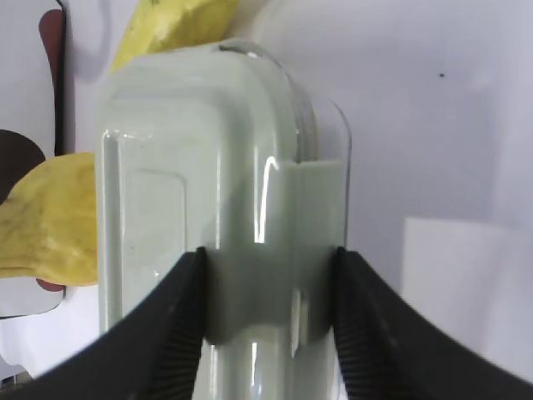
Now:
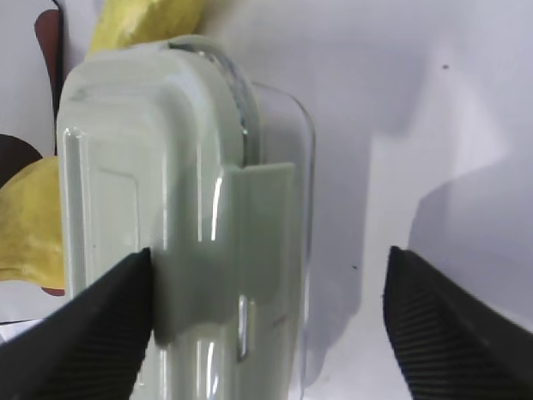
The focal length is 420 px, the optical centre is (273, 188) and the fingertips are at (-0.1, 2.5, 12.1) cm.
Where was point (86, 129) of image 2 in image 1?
[128, 131]
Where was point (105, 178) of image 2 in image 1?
[147, 179]
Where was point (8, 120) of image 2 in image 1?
[8, 116]
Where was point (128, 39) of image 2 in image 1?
[158, 45]
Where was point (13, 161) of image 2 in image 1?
[18, 159]
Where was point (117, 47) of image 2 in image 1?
[149, 52]
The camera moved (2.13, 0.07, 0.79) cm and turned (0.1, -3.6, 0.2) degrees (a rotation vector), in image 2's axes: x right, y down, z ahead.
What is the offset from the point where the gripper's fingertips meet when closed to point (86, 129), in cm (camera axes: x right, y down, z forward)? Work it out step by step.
In image 1: (128, 131)
Lens distortion: small
Without the rotation = (128, 131) rotated by (-0.1, 3.6, -0.2) degrees = (157, 133)
Parallax in x = 157 − 86 = 71 px
Pixels from centre = 157 − 273 = -116 px
Depth = (focal length × move right − pixels from centre × move ahead) ÷ parallax = (420 × 2.13 − (-116) × 0.79) ÷ 71 = (894.6 − (-91.64)) ÷ 71 = 986.24 ÷ 71 = 13.9 cm
Right of the camera = (x − centre x) × depth ÷ focal length = (86 − 273) × 13.9 ÷ 420 = -6.2 cm
Down from the camera = (y − centre y) × depth ÷ focal length = (129 − 188) × 13.9 ÷ 420 = -2.0 cm
From the fingertips = (right, down, depth) − fingertips = (-6.2, -2.0, 13.9) − (-0.1, 2.5, 12.1) = (-6.1, -4.5, 1.8) cm
If I closed now, would that point be between the fingertips? no
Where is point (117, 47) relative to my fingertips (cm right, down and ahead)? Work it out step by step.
In image 1: (149, 52)
Lens distortion: small
Without the rotation = (149, 52) rotated by (-0.1, 3.6, -0.2) degrees = (177, 55)
Parallax in x = 177 − 117 = 60 px
Pixels from centre = 177 − 273 = -96 px
Depth = (focal length × move right − pixels from centre × move ahead) ÷ parallax = (420 × 2.13 − (-96) × 0.79) ÷ 60 = (894.6 − (-75.84)) ÷ 60 = 970.44 ÷ 60 = 16.2 cm
Right of the camera = (x − centre x) × depth ÷ focal length = (117 − 273) × 16.2 ÷ 420 = -6.0 cm
Down from the camera = (y − centre y) × depth ÷ focal length = (47 − 188) × 16.2 ÷ 420 = -5.4 cm
From the fingertips = (right, down, depth) − fingertips = (-6.0, -5.4, 16.2) − (-0.1, 2.5, 12.1) = (-5.9, -7.9, 4.1) cm
If I closed now, would that point be between the fingertips? no
